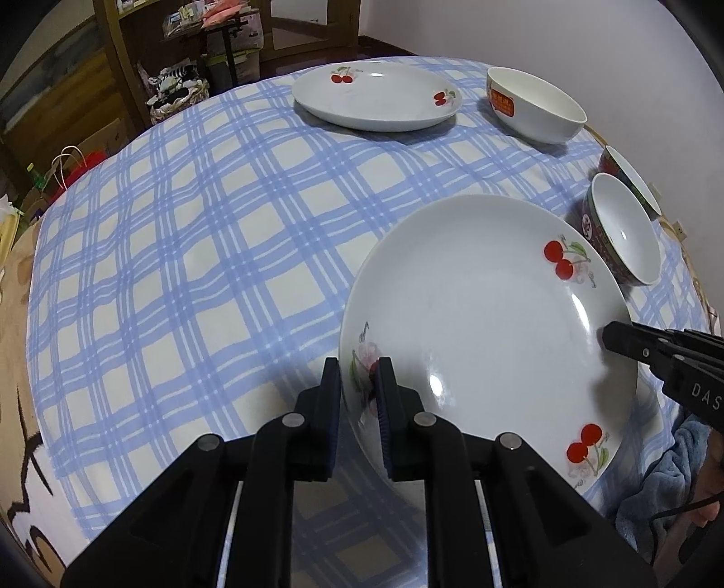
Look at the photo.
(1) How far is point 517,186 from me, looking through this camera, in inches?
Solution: 8.4 in
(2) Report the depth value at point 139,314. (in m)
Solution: 0.153 m
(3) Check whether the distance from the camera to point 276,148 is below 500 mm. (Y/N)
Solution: Y
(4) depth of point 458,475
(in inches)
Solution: 2.1 in
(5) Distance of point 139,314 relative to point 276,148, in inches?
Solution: 6.8 in
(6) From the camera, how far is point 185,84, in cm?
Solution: 71.4 cm
